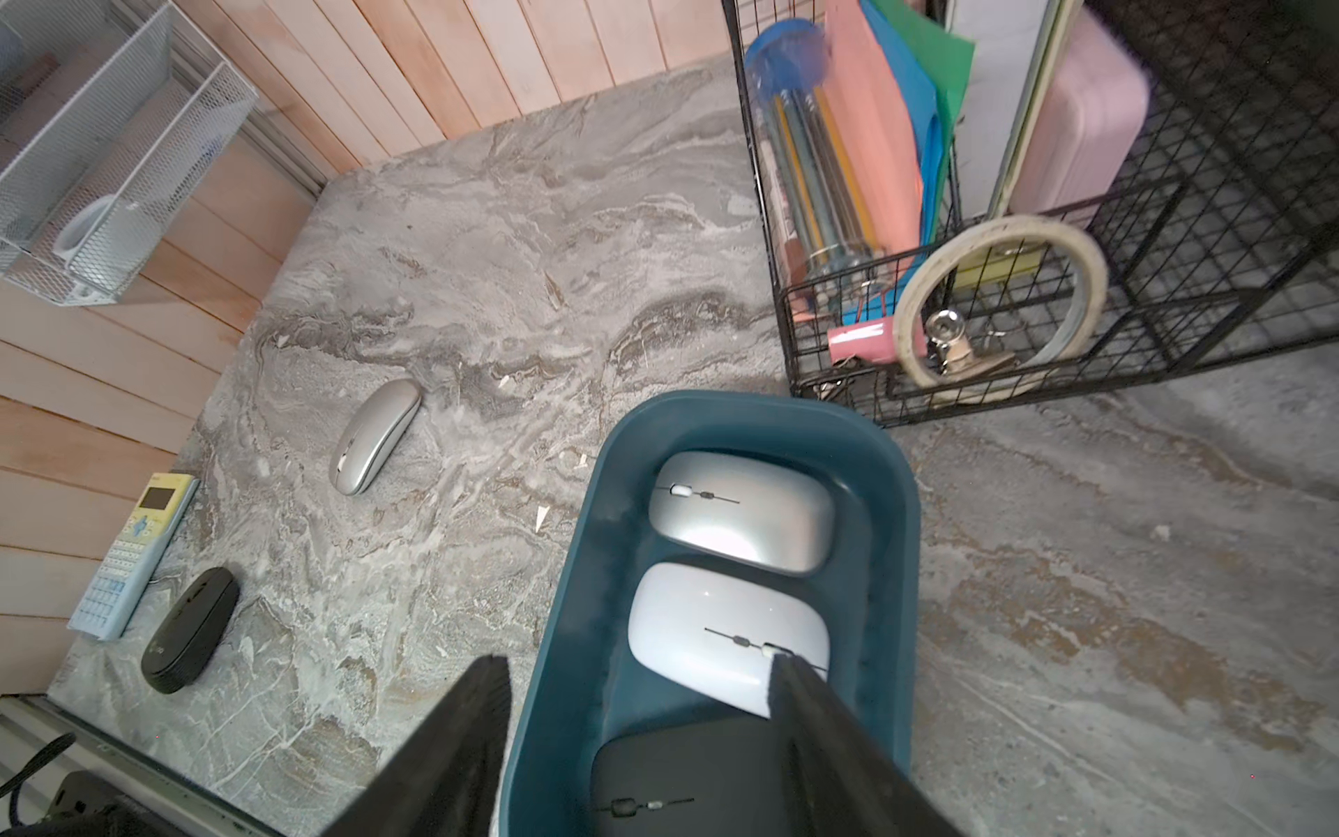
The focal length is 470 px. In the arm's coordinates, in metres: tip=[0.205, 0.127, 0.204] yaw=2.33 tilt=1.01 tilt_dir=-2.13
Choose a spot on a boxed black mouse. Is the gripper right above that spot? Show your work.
Boxed black mouse: pixel (682, 790)
Going straight down, the gripper lands at: (771, 684)
Offset right in the image ≈ -0.048 m
Offset up in the image ≈ -0.042 m
Image right, in the arm's axes = (cos(yaw), sin(yaw)) = (cos(2.33), sin(2.33)) = (-0.688, 0.725)
Image up, in the arm's axes = (-sin(yaw), cos(yaw)) = (-0.725, -0.688)
Move = offset right * image right + offset up * image up = -0.048 * (-0.688, 0.725) + (-0.042) * (-0.725, -0.688) = (0.063, -0.006) m
Goal = tip + move = (0.205, 0.127) + (0.063, -0.006) = (0.268, 0.121) m
Distance to move = sqrt(0.063^2 + (-0.006)^2) = 0.063 m
Lined up (within 0.02 m)? 0.063 >= 0.02, so no
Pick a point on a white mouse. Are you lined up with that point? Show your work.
White mouse: pixel (724, 638)
Going straight down, the gripper lands at: (771, 684)
Offset right in the image ≈ -0.021 m
Offset up in the image ≈ 0.020 m
Image right, in the arm's axes = (cos(yaw), sin(yaw)) = (cos(2.33), sin(2.33)) = (-0.688, 0.725)
Image up, in the arm's axes = (-sin(yaw), cos(yaw)) = (-0.725, -0.688)
Move = offset right * image right + offset up * image up = -0.021 * (-0.688, 0.725) + 0.020 * (-0.725, -0.688) = (0.000, -0.029) m
Goal = tip + move = (0.205, 0.127) + (0.000, -0.029) = (0.205, 0.098) m
Distance to move = sqrt(0.000^2 + (-0.029)^2) = 0.029 m
Lined up (within 0.02 m)? 0.029 >= 0.02, so no
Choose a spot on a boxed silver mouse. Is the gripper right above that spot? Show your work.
Boxed silver mouse: pixel (743, 511)
Going straight down, the gripper lands at: (771, 684)
Offset right in the image ≈ -0.006 m
Offset up in the image ≈ 0.081 m
Image right, in the arm's axes = (cos(yaw), sin(yaw)) = (cos(2.33), sin(2.33)) = (-0.688, 0.725)
Image up, in the arm's axes = (-sin(yaw), cos(yaw)) = (-0.725, -0.688)
Move = offset right * image right + offset up * image up = -0.006 * (-0.688, 0.725) + 0.081 * (-0.725, -0.688) = (-0.055, -0.060) m
Goal = tip + move = (0.205, 0.127) + (-0.055, -0.060) = (0.150, 0.067) m
Distance to move = sqrt((-0.055)^2 + (-0.060)^2) = 0.081 m
Lined up (within 0.02 m)? 0.081 >= 0.02, so no
